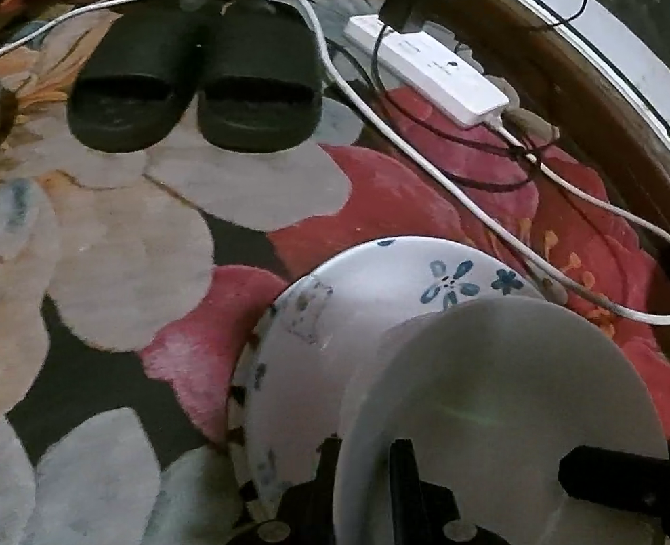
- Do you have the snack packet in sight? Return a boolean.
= false
- Can the camera see the plain white plate right now? Return a boolean.
= true
- What's the distance from my viewpoint to the white power strip at (431, 67) (cm)?
= 38.6
- The point at (351, 202) or the point at (401, 89): which one is nearer the camera?
= point at (351, 202)
